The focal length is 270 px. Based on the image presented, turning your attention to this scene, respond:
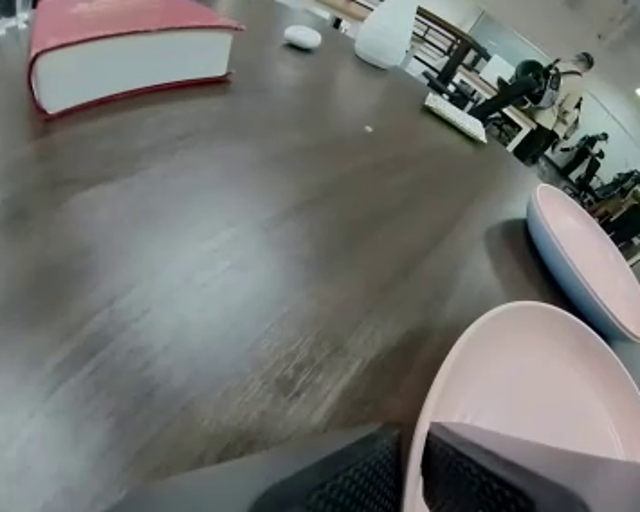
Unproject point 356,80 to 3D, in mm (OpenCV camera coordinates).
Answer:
(38, -262, 381)

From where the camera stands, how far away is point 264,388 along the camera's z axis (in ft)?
0.34

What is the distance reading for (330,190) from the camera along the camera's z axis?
0.631ft

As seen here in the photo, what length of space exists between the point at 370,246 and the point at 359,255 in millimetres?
12

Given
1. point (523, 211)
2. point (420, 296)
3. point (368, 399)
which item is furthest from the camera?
point (523, 211)

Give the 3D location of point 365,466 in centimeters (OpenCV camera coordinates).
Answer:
(1.0, 6.5, 7.1)

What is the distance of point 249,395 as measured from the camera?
0.10 metres

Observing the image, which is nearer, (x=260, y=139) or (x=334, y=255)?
(x=334, y=255)

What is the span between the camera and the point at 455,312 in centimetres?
15.1

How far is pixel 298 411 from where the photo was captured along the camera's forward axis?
99 mm

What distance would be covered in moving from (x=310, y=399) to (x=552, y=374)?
0.16m

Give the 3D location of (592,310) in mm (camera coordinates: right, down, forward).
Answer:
(255, 47, 171)

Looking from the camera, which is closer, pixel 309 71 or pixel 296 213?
pixel 296 213

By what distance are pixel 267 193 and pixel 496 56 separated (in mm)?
2828

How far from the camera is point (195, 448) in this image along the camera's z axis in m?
0.08

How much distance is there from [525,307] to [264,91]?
298 millimetres

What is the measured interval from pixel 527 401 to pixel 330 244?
0.504 ft

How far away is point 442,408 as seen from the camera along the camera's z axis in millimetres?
110

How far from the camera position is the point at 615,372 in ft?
0.38

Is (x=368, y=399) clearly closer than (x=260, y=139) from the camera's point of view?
Yes

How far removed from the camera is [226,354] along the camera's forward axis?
0.11m

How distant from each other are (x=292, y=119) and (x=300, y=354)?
206mm

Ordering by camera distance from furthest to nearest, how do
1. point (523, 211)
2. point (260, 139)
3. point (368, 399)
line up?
point (523, 211)
point (260, 139)
point (368, 399)
